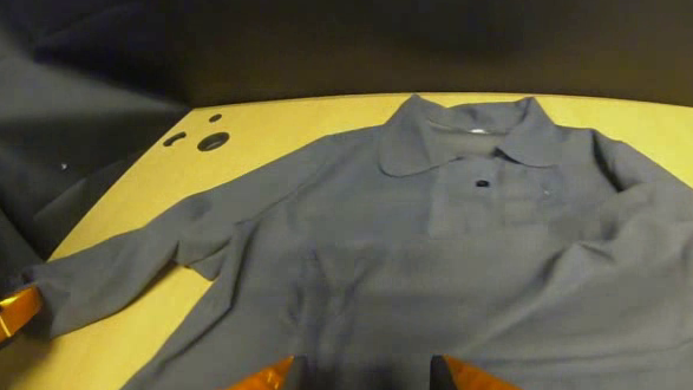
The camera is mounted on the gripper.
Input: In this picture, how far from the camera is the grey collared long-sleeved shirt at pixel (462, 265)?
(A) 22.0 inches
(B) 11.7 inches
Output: (B)
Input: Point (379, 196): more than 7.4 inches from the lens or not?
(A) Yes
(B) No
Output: (A)
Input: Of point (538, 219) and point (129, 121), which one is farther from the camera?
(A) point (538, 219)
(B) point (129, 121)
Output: (B)
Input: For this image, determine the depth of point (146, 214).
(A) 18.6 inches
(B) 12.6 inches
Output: (A)
